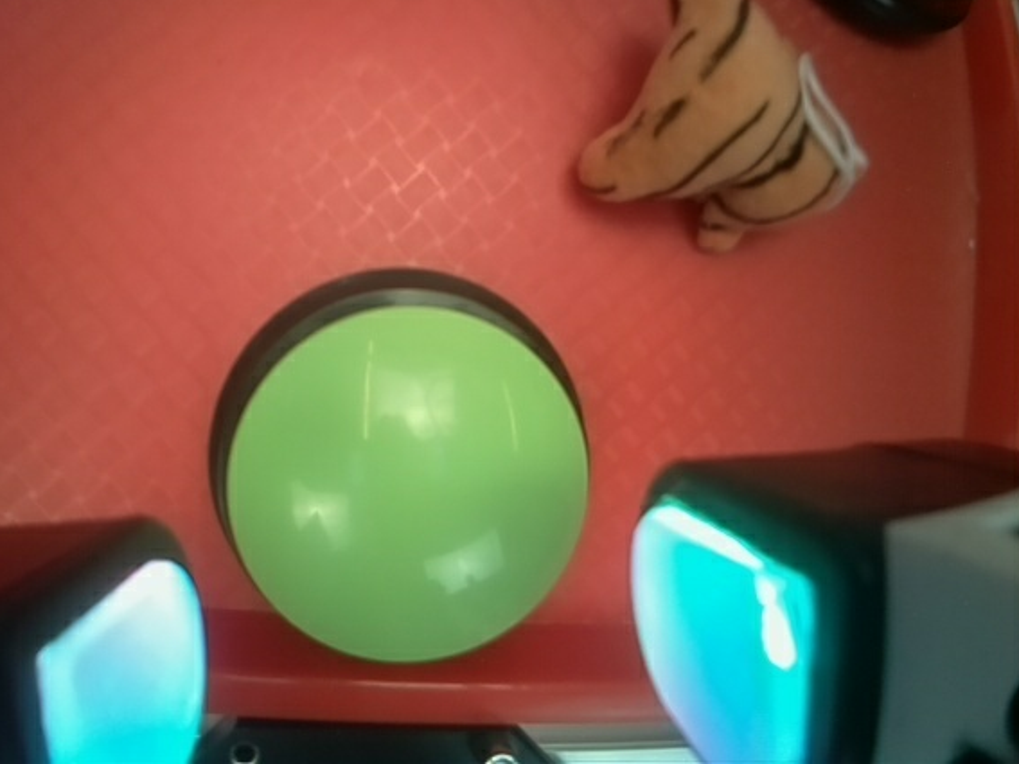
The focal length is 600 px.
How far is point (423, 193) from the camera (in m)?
0.14
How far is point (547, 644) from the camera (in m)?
0.15
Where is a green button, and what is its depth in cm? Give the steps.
Pixel: (407, 477)
Opposite edges: (211, 466), (588, 466)
Apparent span = 588 − 211 = 377 px
Actual span ≈ 7.6 cm
Depth = focal length × actual span ÷ apparent span = 600 × 7.6 ÷ 377 = 12.1 cm
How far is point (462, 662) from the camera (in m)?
0.14
